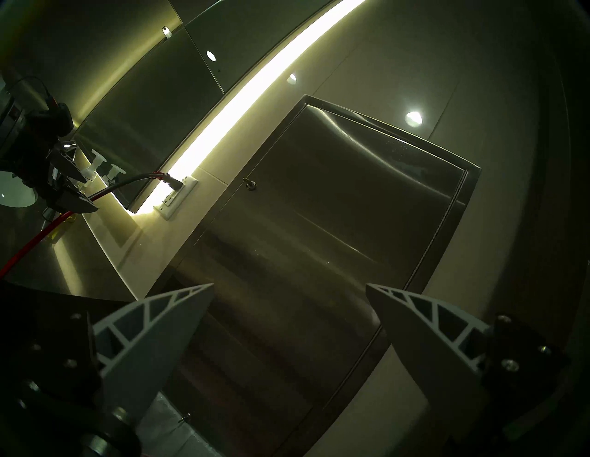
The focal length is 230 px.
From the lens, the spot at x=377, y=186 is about 42.3 cm away.
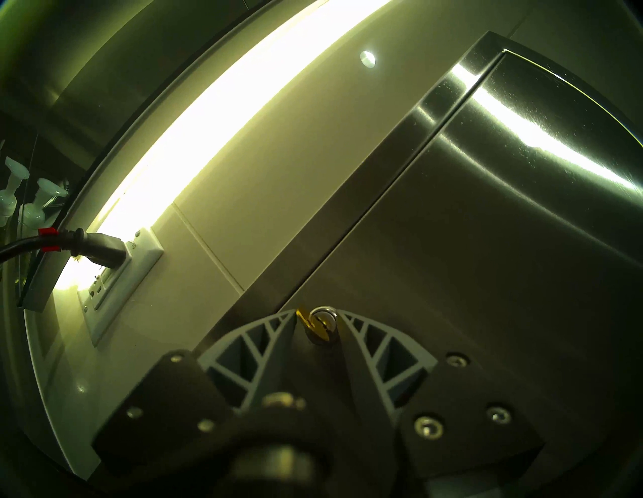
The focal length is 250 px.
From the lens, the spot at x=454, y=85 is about 15.7 cm away.
